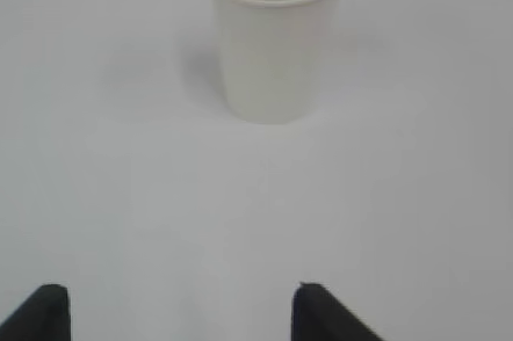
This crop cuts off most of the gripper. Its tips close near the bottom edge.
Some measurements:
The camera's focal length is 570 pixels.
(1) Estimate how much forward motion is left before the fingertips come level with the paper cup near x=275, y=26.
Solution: about 182mm
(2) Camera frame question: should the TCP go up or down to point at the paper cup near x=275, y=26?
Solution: up
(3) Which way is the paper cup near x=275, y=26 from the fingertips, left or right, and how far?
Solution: 46mm right
